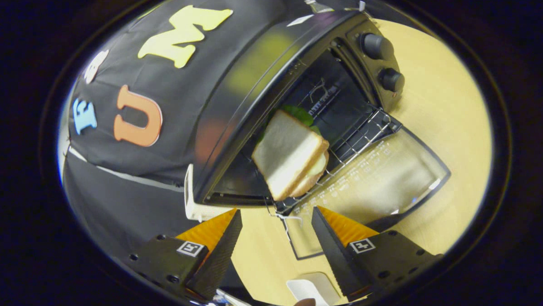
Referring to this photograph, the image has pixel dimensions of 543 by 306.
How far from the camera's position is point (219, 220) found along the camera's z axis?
0.116 metres

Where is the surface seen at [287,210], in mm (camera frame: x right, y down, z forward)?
(31, 131, 270)

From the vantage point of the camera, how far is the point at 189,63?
0.382 metres

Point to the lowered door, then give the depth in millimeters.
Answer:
(391,178), 158 millimeters

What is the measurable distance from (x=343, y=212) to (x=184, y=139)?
667mm

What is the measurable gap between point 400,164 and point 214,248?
0.247m

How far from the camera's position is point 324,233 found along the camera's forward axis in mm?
98

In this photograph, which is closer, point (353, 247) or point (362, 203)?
point (353, 247)

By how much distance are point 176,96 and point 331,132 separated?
1.884ft

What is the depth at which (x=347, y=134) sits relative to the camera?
0.228m

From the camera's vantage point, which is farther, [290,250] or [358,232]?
[290,250]

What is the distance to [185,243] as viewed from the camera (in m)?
0.063

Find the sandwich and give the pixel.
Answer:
(289,154)

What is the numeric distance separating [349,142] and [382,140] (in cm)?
5.9

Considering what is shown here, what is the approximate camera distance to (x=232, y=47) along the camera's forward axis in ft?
1.290

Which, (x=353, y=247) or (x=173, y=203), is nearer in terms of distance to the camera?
(x=353, y=247)

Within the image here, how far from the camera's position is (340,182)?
0.223 meters

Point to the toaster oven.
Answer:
[272,78]

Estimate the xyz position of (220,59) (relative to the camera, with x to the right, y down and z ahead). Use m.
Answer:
(-0.197, -0.402, 0.416)

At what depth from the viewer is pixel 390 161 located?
166 mm
